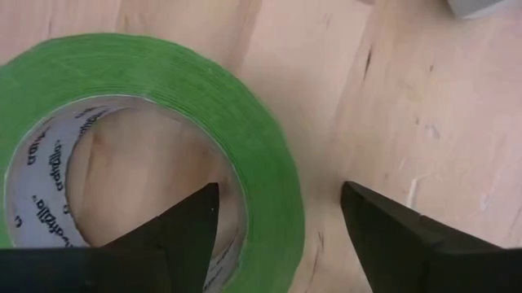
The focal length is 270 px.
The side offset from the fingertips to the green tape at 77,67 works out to 2.6 in left.
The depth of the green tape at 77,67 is 3.2 in.
